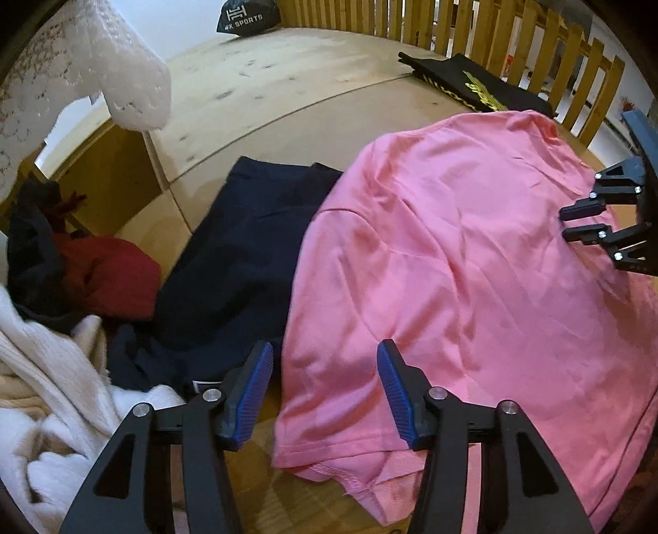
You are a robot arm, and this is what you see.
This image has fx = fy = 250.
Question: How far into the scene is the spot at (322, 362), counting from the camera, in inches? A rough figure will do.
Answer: 5 inches or so.

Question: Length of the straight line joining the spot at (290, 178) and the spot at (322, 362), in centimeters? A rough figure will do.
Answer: I get 18 centimeters.

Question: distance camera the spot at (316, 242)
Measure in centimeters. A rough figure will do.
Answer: Depth: 15 centimeters.

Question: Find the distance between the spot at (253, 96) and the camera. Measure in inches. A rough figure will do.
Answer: The depth is 14 inches.

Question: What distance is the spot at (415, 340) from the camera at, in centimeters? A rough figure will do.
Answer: Roughly 14 centimeters from the viewpoint.

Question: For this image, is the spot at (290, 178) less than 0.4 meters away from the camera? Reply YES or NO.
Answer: YES.

